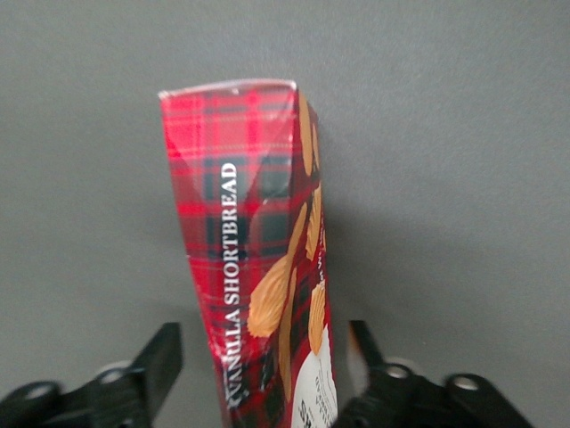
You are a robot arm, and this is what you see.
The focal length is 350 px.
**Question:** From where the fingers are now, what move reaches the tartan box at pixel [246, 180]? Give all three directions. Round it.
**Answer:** 0 cm to the left, 7 cm up and 5 cm back.

